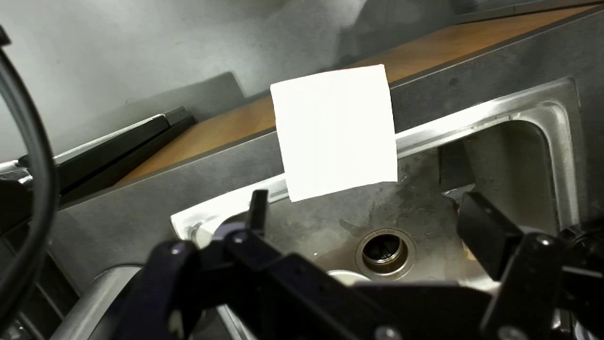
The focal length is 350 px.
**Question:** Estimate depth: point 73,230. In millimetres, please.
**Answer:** 477mm

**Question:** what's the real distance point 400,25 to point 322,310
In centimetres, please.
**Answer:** 124.6cm

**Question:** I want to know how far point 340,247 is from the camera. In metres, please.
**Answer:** 0.646m

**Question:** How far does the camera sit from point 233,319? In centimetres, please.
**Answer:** 52.3cm

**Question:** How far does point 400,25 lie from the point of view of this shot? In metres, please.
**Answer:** 1.163m

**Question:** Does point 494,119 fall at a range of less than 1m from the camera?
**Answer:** yes

